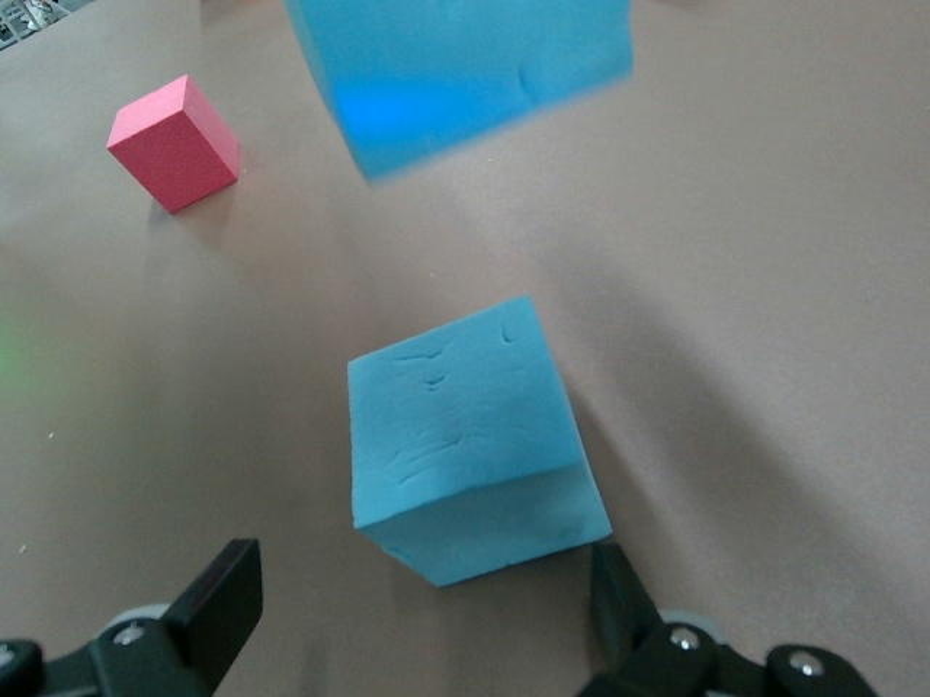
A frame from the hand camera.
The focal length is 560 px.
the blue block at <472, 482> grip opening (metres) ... 0.06
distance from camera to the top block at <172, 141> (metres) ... 0.39
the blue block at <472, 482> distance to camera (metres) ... 0.15
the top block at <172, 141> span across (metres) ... 0.08
